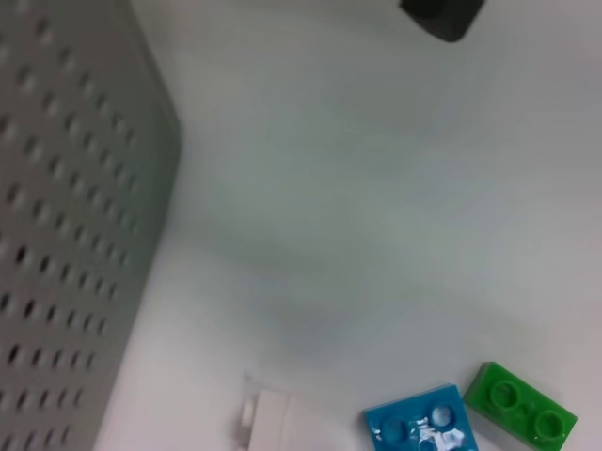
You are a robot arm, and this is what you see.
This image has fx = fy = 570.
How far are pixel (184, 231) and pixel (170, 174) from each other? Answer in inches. Roughly 0.9 in.
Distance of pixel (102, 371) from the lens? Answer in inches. Roughly 6.9 in from the viewpoint.
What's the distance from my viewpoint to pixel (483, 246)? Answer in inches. Depth: 8.0 in.
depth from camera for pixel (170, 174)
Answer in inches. About 8.0 in from the camera.
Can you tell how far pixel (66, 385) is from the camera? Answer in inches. 6.0 in.
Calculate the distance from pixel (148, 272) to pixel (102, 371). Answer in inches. Estimated: 1.5 in.
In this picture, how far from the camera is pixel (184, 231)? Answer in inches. The depth is 8.3 in.
